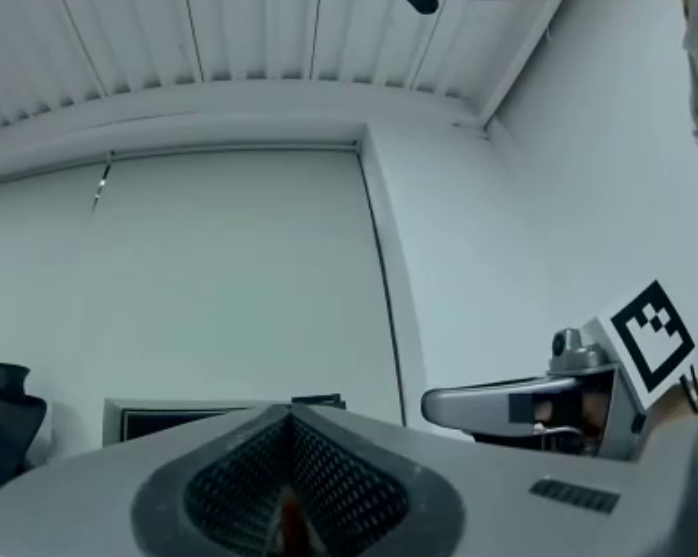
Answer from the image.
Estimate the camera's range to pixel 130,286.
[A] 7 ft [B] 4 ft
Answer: B
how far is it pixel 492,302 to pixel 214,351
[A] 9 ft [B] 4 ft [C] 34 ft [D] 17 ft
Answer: B
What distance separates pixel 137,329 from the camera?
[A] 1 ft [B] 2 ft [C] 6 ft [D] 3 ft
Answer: D
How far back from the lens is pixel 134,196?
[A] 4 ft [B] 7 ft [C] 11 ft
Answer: A
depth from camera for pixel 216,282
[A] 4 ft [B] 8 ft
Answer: A
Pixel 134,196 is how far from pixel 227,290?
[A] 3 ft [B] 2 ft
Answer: A
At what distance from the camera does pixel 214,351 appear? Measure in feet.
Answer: 4 ft.
